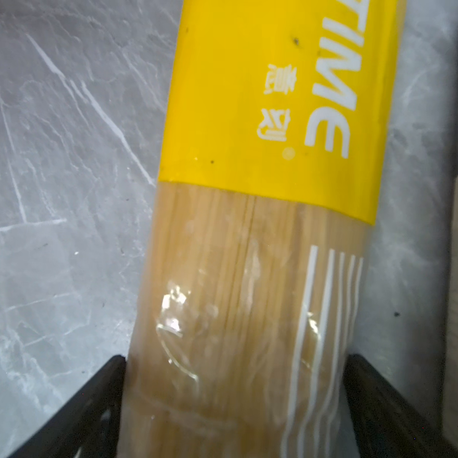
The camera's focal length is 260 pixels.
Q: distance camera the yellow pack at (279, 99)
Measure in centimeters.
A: 7.8 cm.
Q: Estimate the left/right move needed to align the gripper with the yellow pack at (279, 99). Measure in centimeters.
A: Right: 1.3 cm.
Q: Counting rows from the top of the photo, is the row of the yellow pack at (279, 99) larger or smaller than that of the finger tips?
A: Smaller.
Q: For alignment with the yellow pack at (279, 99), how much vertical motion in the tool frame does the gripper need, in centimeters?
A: Up: 8.3 cm.
